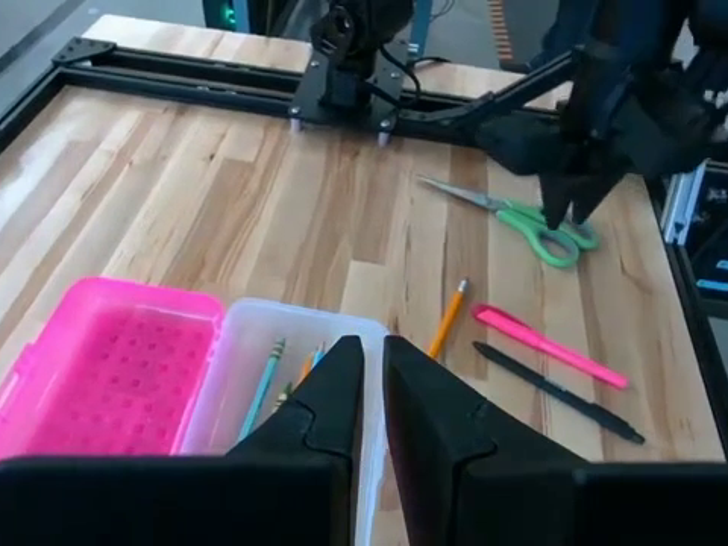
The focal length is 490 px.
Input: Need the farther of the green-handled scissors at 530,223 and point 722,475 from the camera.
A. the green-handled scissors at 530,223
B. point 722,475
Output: A.
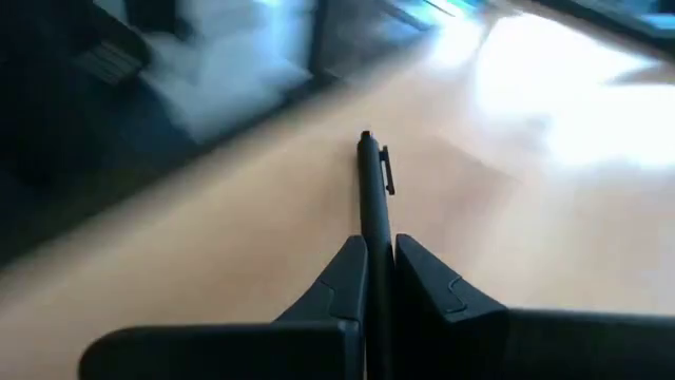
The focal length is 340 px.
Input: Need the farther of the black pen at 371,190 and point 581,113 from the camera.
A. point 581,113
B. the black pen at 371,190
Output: A.
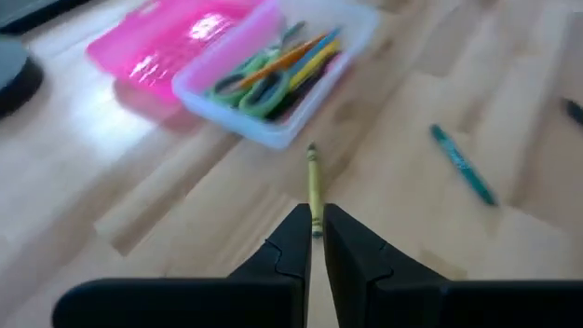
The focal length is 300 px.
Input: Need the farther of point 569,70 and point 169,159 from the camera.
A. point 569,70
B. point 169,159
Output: A.
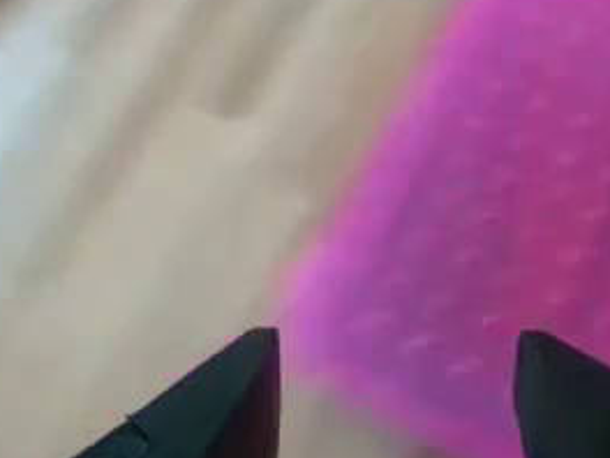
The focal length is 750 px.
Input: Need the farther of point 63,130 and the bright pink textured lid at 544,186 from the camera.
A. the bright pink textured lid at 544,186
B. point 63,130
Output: B.
